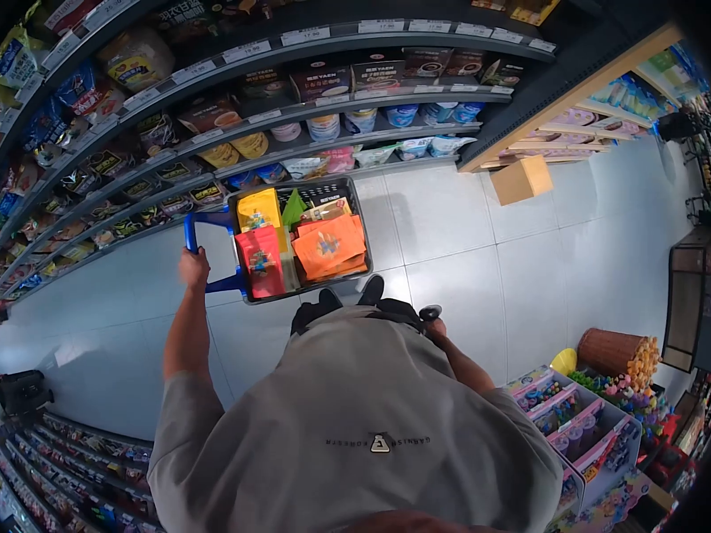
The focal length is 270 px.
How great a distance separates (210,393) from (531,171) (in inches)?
58.62

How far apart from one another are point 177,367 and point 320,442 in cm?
27.3

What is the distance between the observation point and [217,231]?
2.693 feet

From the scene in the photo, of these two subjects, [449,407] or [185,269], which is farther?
[185,269]

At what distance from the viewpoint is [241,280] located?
80.4 cm

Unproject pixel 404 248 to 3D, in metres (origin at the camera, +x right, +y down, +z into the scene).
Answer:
(0.264, -0.096, 1.446)

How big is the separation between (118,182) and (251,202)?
20.54 inches

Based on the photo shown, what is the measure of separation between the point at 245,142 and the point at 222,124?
19.0cm

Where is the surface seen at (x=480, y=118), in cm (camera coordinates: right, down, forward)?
(56.0, -64.0, 97.0)

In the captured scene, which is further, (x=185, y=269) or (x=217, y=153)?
(x=217, y=153)

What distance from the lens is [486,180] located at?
1412 millimetres

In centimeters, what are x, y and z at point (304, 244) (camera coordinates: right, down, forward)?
(-17.4, -7.4, 91.7)

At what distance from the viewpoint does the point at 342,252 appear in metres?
0.945

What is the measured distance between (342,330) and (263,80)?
0.673 m

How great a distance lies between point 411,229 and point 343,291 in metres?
0.491

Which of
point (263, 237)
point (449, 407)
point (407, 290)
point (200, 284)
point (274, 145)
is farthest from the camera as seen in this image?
point (407, 290)

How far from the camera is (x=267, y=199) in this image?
845 millimetres

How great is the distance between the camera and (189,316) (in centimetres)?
44.1

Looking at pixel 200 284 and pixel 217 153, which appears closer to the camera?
pixel 200 284

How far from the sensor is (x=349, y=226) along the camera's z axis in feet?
3.060

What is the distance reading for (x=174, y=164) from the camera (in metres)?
0.781

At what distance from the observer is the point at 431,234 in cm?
144.1

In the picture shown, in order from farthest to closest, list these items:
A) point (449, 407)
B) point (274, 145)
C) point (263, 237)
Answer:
1. point (274, 145)
2. point (263, 237)
3. point (449, 407)
